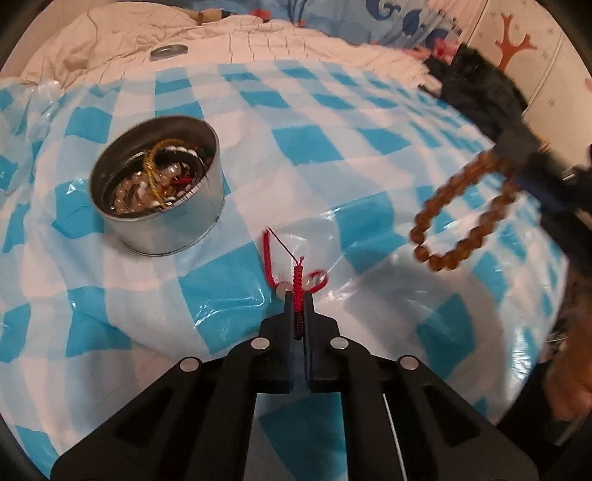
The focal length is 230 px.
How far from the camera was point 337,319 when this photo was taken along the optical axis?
5.12 inches

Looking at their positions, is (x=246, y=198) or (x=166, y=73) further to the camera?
(x=166, y=73)

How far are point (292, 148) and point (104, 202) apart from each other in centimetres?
16.3

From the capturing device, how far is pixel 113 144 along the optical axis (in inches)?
4.73

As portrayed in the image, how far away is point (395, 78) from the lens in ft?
1.783

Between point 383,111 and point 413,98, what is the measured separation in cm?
31.6

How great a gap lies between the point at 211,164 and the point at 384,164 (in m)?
0.171

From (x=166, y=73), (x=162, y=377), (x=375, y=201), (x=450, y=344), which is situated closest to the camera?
(x=162, y=377)

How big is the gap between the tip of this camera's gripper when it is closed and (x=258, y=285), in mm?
24

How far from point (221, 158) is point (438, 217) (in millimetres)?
227

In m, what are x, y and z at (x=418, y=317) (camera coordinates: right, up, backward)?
(0.079, -0.049, -0.124)

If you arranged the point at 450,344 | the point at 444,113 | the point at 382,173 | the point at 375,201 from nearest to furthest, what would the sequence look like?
the point at 450,344 < the point at 375,201 < the point at 382,173 < the point at 444,113

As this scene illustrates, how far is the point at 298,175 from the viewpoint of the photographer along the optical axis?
178mm

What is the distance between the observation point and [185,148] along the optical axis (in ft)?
0.497

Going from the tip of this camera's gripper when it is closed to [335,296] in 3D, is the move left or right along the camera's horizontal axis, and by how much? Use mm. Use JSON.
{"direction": "right", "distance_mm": 27}

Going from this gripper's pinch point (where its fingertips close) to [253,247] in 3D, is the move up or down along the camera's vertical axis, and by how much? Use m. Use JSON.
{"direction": "up", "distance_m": 0.031}

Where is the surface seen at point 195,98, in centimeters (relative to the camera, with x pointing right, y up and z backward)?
(-12.7, 18.3, -23.2)

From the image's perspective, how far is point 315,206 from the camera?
0.160 metres

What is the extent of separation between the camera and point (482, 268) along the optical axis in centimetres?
17.0

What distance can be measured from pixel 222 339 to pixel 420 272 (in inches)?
5.62

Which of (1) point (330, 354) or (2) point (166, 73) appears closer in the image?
(1) point (330, 354)

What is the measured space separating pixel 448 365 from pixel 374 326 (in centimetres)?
7.1

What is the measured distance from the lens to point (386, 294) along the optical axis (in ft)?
0.456

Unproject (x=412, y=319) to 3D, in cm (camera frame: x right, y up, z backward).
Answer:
(7.5, -4.9, -12.3)

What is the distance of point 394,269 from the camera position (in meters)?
0.152

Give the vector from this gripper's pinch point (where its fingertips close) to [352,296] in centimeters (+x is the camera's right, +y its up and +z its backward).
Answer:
(3.8, -0.2, -1.1)

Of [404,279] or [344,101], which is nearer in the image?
[404,279]
